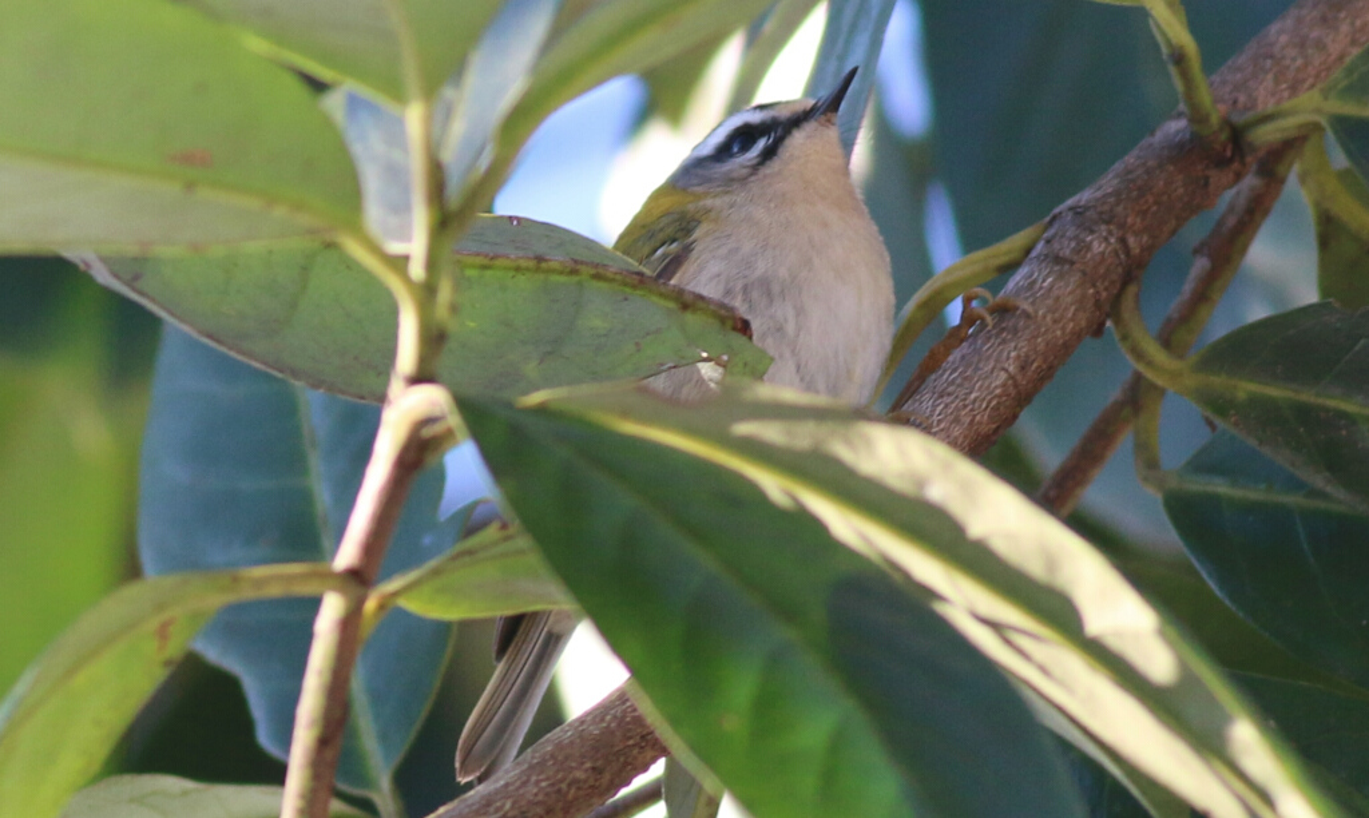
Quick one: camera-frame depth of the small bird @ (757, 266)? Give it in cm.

~22.3 cm

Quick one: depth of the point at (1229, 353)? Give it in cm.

~16.0 cm

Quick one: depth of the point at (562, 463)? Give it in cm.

~12.1 cm

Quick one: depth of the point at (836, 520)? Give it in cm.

~12.2 cm

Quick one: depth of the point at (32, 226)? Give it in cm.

~12.1 cm

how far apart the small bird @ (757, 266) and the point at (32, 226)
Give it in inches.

~4.4 in

